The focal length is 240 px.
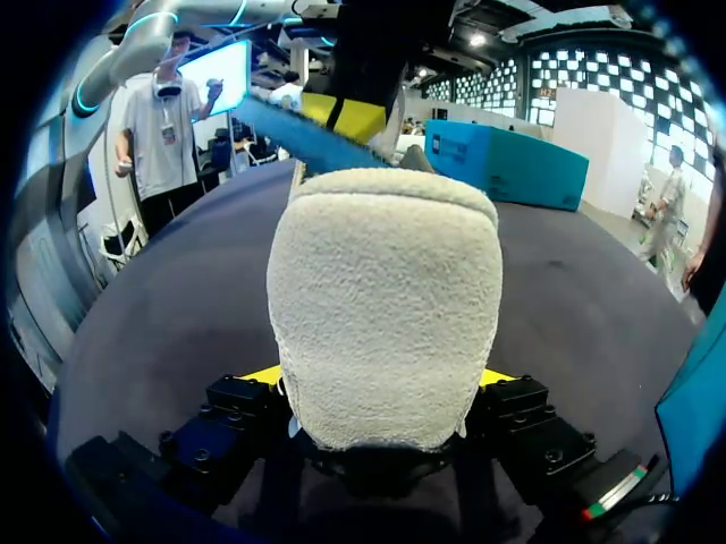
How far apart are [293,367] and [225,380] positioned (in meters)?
0.035

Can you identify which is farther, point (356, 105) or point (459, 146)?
point (459, 146)

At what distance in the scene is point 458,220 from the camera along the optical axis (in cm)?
5.3

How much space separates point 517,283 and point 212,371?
264 millimetres

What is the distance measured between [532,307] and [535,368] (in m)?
0.065

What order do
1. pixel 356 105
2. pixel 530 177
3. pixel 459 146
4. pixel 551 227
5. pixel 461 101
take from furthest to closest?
pixel 461 101 > pixel 459 146 > pixel 530 177 > pixel 551 227 > pixel 356 105

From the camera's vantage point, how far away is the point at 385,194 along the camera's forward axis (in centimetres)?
5.4

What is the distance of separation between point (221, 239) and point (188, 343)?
0.186m

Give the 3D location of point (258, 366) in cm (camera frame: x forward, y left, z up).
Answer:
(13.3, 7.8, -5.7)

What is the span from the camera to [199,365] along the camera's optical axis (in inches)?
4.96

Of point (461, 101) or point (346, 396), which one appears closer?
point (346, 396)

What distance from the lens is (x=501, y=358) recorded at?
13.8cm

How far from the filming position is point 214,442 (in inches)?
1.69

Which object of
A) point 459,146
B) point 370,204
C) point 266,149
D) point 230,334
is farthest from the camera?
point 266,149

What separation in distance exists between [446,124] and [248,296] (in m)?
0.537

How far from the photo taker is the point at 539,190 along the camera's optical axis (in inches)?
14.85

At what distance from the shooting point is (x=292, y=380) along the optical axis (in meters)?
0.062

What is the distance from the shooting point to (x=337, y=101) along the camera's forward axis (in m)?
0.090

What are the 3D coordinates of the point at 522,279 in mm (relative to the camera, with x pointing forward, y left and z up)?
(206, -142, -1)

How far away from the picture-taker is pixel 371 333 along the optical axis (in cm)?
5.6

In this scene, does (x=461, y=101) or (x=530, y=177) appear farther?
(x=461, y=101)

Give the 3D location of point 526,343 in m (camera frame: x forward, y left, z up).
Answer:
(0.145, -0.108, -0.048)

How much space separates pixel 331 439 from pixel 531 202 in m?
0.504
